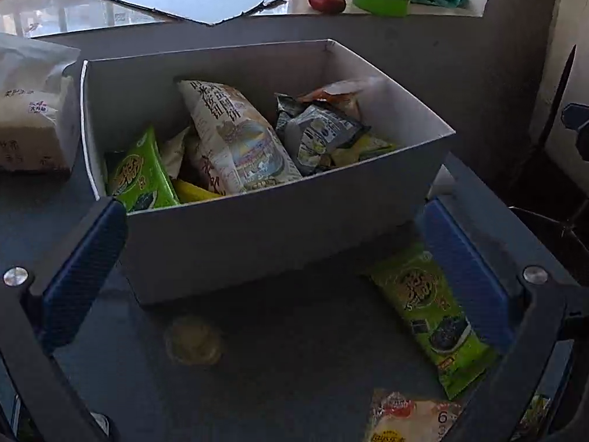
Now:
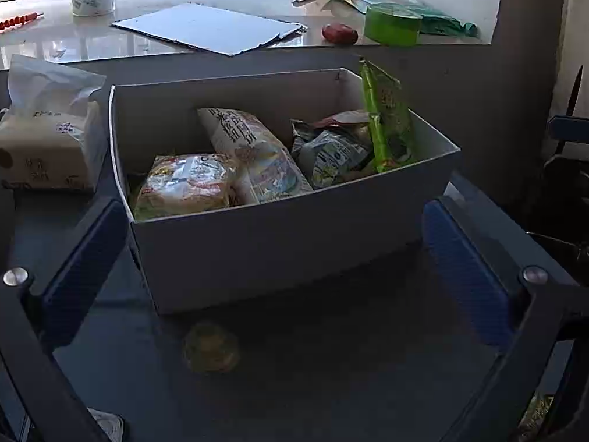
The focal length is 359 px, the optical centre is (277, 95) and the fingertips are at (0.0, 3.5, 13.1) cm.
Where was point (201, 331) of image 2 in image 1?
[184, 324]
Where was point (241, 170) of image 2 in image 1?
[223, 149]
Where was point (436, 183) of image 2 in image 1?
[430, 166]
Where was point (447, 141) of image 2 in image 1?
[441, 121]
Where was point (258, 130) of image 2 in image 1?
[242, 107]
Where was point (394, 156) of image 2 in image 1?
[386, 137]
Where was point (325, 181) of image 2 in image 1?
[312, 159]
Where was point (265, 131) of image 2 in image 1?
[250, 108]
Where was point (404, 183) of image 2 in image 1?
[396, 166]
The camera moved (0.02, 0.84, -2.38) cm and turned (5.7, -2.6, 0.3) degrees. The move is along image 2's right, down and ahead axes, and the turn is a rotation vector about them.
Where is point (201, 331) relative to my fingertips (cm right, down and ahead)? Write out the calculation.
Same point in image 1: (184, 324)
Lens distortion: large, but it mostly cancels out here
With the camera's turn undone = (184, 324) rotated by (-5.7, 2.6, -0.3) degrees = (196, 375)
Shift in y = 375 - 331 = 44 px
Pixels from centre = 375 - 95 = 280 px
Depth = (focal length * move down - pixels from centre * move ahead) / shift = (359 * 0.84 - 280 * (-2.38)) / 44 = (301.56 - (-666.4)) / 44 = 967.96 / 44 = 22.0 cm
Right of the camera ≈ -5.7 cm
Down from the camera ≈ 17.5 cm
From the fingertips = (right, down, depth) - fingertips = (-5.7, 17.5, 22.0) - (0.0, 3.5, 13.1) = (-5.7, 14.0, 8.9) cm
Would the fingertips close on that exact spot? no
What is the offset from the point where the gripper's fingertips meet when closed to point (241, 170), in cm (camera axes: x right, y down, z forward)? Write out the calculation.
Same point in image 1: (223, 149)
Lens distortion: small
With the camera's turn undone = (223, 149) rotated by (-5.7, 2.6, -0.3) degrees = (239, 186)
Shift in y = 186 - 170 = 16 px
Pixels from centre = 186 - 95 = 91 px
Depth = (focal length * move down - pixels from centre * move ahead) / shift = (359 * 0.84 - 91 * (-2.38)) / 16 = (301.56 - (-216.58)) / 16 = 518.14 / 16 = 32.4 cm
Right of the camera ≈ -3.4 cm
Down from the camera ≈ 6.9 cm
From the fingertips = (right, down, depth) - fingertips = (-3.4, 6.9, 32.4) - (0.0, 3.5, 13.1) = (-3.4, 3.4, 19.3) cm
Would the fingertips close on that exact spot? no
